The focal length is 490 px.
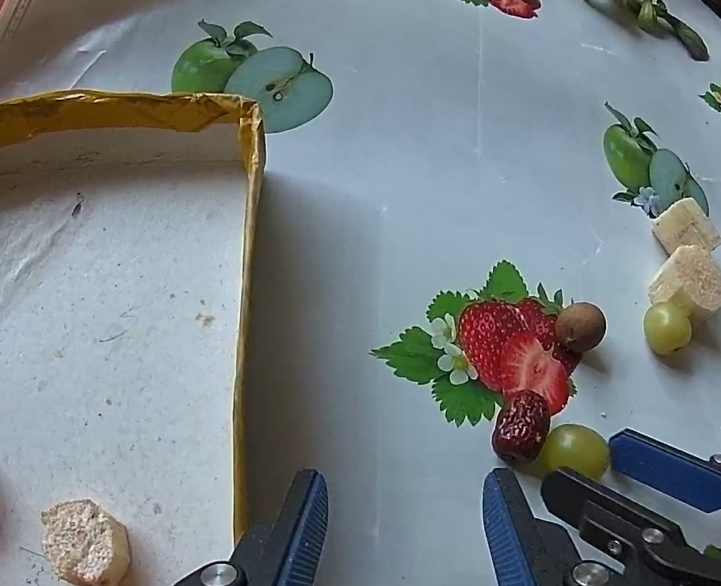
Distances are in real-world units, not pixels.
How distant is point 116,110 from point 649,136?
0.312 m

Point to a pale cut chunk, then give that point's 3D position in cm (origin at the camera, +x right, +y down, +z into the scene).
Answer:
[85,543], at (-9.2, 7.7, 12.5)

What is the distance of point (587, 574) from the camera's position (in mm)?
66

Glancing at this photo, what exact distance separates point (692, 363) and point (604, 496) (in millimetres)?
127

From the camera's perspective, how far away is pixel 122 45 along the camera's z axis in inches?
9.64

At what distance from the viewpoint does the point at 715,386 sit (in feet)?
0.669

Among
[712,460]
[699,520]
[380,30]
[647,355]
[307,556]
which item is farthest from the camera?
[380,30]

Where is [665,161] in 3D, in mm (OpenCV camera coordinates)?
(198, -94, 270)

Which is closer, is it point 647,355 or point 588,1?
point 647,355

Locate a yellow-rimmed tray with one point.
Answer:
(241, 249)

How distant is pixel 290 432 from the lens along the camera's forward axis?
17.1 centimetres

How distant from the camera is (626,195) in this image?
255 millimetres

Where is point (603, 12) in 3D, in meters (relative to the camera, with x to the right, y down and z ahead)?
(0.196, -0.248, 0.330)

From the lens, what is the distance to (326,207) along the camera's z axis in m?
0.220

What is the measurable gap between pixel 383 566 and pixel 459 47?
0.277m

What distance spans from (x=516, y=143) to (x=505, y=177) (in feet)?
0.088

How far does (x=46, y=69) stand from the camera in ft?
0.773

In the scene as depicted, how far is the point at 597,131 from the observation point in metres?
0.267
